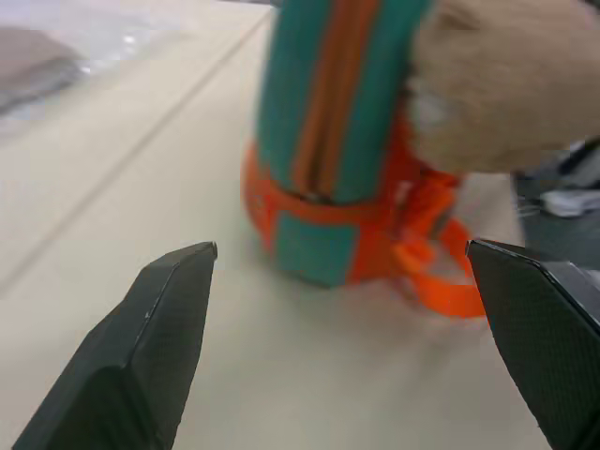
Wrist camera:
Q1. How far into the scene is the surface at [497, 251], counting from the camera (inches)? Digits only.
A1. 3.5

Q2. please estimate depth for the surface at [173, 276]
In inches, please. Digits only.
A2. 2.9

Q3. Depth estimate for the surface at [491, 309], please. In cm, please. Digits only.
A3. 9.2

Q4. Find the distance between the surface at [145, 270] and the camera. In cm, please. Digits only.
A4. 7.7

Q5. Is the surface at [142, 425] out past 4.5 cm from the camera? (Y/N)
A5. Y

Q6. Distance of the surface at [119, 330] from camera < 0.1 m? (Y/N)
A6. Y

